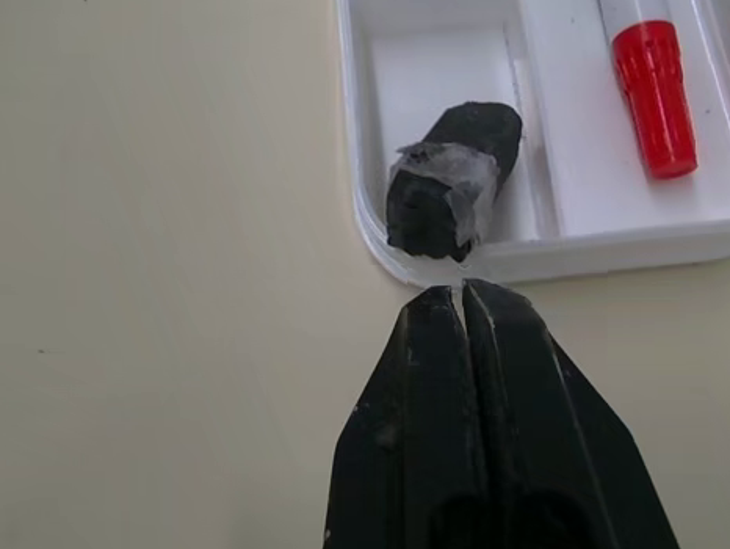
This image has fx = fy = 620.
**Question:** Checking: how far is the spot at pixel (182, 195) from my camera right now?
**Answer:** Its depth is about 14.0 cm.

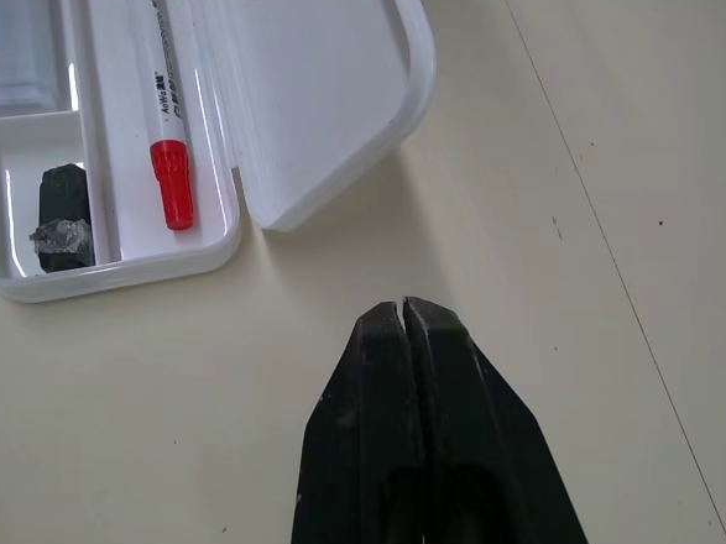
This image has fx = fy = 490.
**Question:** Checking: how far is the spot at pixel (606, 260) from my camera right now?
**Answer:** Its depth is about 23.2 cm.

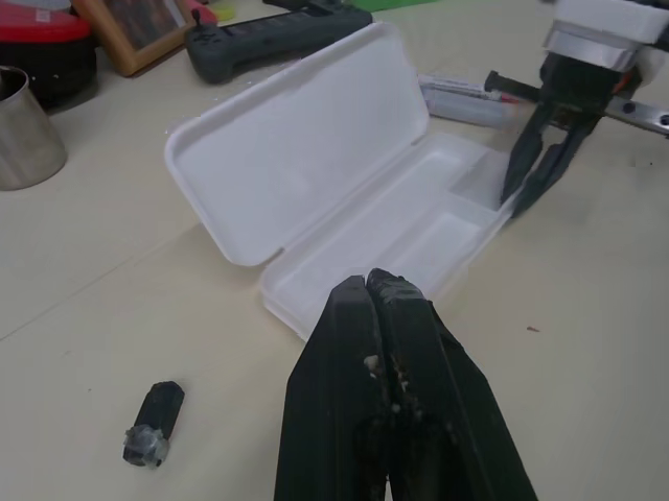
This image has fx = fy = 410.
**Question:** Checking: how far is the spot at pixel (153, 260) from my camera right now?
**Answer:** Its depth is about 28.0 cm.

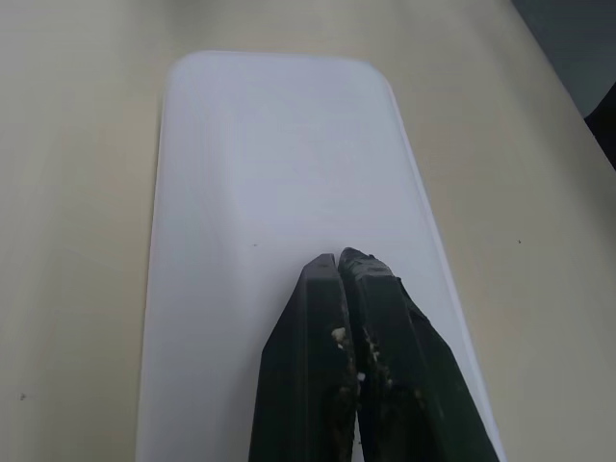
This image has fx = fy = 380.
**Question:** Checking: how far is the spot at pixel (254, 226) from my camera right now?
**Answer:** Its depth is about 10.0 cm.

